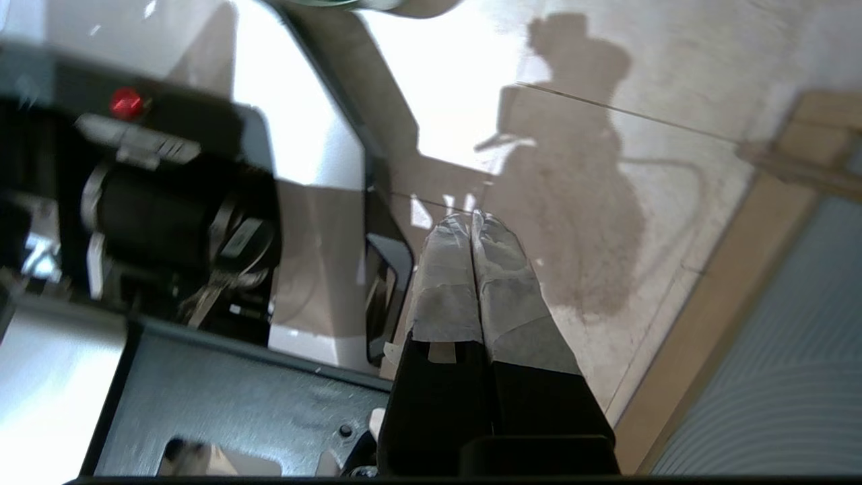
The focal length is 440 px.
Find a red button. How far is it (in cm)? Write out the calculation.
Location: (126, 102)
Opposite edges: (110, 103), (143, 103)
Apparent size = 143 - 110 = 33 px
Physical size: about 3.0 cm
Distance from the camera = focal length * physical size / apparent size = 440 * 3.0 / 33 = 40.0 cm
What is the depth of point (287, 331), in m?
0.500
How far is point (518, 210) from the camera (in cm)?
68.5
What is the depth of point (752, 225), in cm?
62.6
